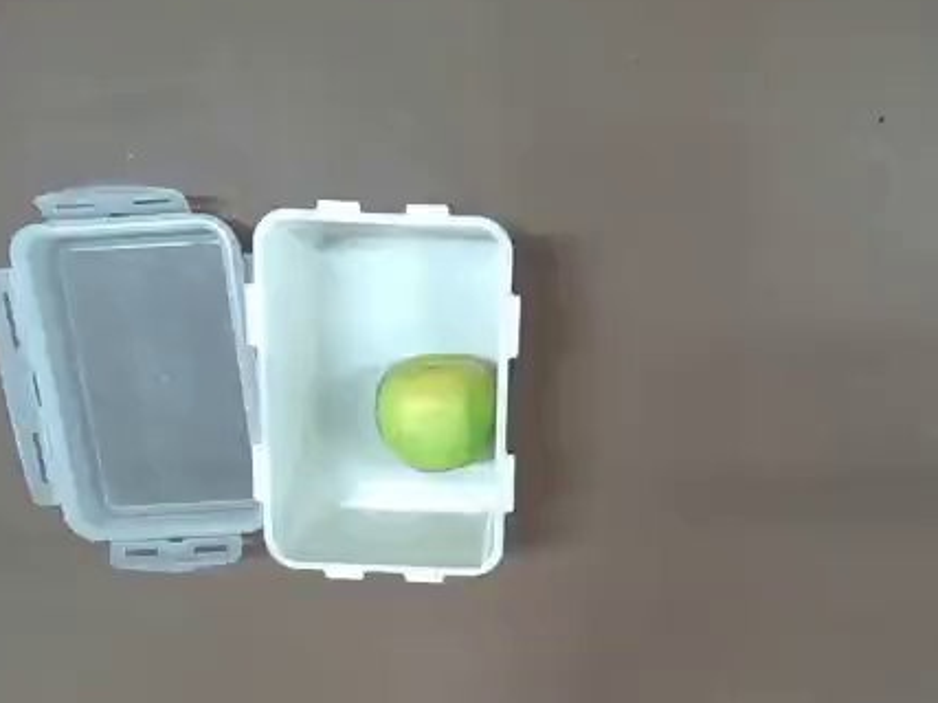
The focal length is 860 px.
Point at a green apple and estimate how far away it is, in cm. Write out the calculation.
Pixel: (436, 414)
Endpoints: (376, 413), (495, 413)
Size in the image = 495 - 376 = 119 px
True size: about 7.3 cm
Depth = focal length * true size / size in the image = 860 * 7.3 / 119 = 52.8 cm
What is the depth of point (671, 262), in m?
0.594
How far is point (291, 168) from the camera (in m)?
0.576
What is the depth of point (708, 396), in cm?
61.7
